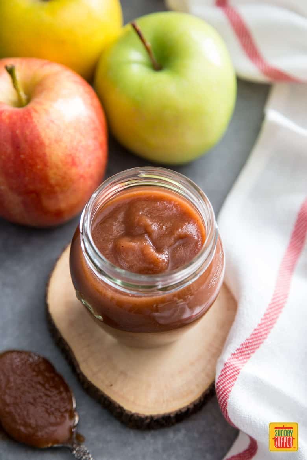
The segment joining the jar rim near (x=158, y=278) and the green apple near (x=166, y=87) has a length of 14.2 centimeters.
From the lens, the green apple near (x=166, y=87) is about 44.4 centimeters away.
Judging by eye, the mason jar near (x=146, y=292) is 35.7 centimeters from the camera.
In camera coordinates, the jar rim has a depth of 34.7 centimeters.
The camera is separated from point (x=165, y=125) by 45.0 centimeters.
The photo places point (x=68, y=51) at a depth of 47.0 centimeters.
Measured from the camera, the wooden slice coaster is 41.3 centimeters away.
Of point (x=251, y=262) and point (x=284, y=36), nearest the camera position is point (x=251, y=262).
